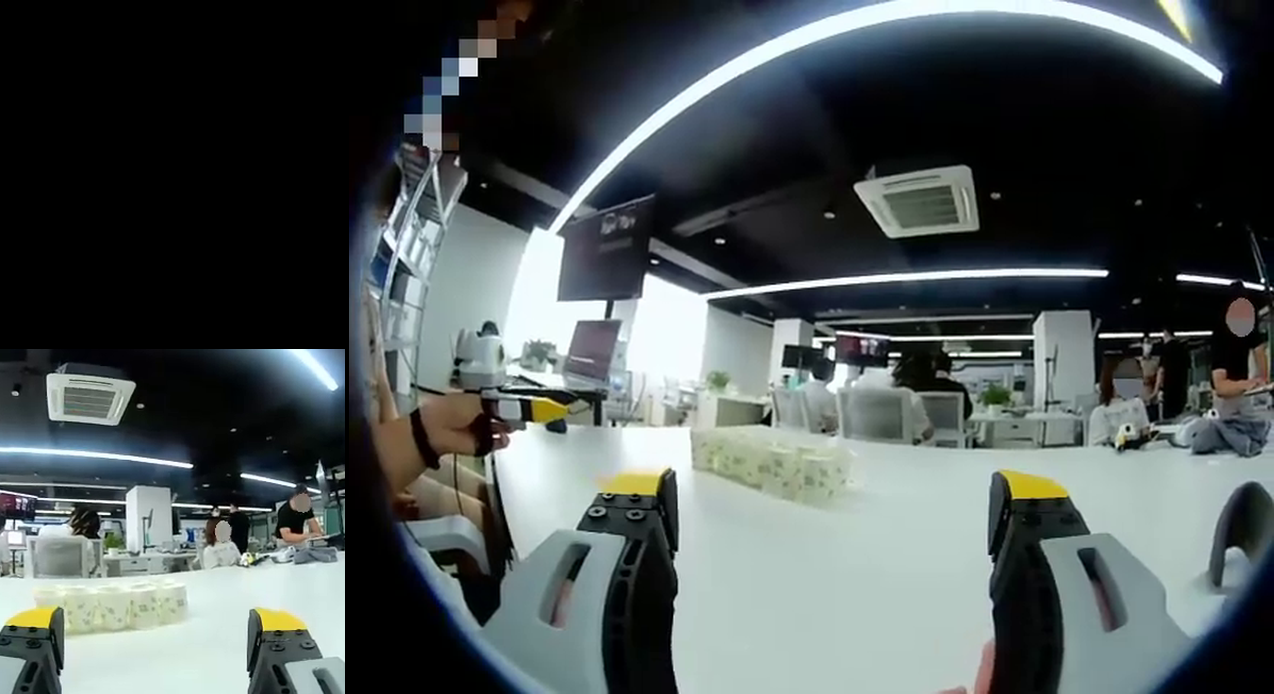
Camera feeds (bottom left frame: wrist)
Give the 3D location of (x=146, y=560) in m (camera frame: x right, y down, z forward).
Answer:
(-0.355, 0.535, 3.056)

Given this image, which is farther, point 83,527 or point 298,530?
point 298,530

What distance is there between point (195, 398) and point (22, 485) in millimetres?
4762

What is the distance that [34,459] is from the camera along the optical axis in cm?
403.6

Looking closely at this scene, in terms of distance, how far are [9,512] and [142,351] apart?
98.71 inches

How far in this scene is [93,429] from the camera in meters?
3.23

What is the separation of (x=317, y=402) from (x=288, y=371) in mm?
853

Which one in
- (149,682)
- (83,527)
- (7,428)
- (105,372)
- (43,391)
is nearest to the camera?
(149,682)

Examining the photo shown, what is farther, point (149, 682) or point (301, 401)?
point (301, 401)

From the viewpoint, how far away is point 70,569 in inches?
56.19

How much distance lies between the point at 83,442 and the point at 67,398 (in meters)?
1.64

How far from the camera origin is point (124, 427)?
10.698 ft

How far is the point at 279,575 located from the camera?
3.020ft

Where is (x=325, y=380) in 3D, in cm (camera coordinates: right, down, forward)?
(178.8, -156.6, 175.4)

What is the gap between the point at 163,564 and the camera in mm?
4753

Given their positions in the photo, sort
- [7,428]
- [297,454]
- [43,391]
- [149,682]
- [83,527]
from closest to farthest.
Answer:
[149,682] < [83,527] < [43,391] < [7,428] < [297,454]

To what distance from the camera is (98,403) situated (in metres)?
2.25

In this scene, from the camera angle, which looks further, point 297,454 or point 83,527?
point 297,454

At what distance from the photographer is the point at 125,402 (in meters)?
2.29

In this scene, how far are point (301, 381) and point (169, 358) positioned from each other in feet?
5.41

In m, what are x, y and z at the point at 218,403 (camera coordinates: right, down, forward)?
(0.645, -1.577, 2.712)

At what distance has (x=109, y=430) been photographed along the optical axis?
3.32 m

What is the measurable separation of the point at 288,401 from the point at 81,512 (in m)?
2.92
